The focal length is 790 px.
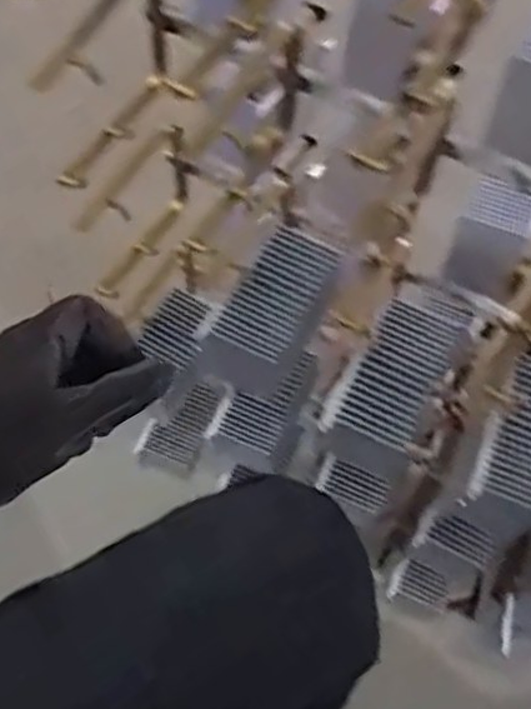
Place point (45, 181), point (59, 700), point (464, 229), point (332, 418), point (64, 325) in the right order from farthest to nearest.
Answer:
point (45, 181) → point (464, 229) → point (332, 418) → point (64, 325) → point (59, 700)

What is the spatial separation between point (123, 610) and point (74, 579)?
33 mm

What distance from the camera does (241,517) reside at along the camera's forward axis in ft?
1.404

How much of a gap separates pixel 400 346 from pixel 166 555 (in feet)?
0.635

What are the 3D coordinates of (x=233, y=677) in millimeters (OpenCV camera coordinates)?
(-17, 165, 397)

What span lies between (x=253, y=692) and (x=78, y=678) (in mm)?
89

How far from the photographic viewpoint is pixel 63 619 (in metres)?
0.401

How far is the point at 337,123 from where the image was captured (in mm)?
673

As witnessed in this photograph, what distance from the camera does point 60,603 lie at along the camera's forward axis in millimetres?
406

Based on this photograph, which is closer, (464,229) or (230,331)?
(230,331)

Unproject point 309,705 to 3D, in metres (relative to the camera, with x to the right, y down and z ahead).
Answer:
(0.024, 0.193, 0.425)

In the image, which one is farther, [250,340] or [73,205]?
[73,205]

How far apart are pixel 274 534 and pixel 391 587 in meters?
0.311

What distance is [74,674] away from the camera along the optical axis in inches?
15.29

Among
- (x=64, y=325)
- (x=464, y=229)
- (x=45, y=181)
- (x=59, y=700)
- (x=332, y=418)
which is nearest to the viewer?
(x=59, y=700)

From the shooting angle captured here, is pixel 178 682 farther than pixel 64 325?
No

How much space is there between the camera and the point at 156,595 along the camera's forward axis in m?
0.406

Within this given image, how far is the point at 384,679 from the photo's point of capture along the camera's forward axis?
0.840m

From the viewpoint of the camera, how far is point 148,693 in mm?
387

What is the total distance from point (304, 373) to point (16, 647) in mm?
308

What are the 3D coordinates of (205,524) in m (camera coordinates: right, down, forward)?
(-0.033, 0.093, 0.427)

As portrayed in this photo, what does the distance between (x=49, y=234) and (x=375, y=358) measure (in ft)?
2.162

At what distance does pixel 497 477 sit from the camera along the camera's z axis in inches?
18.01
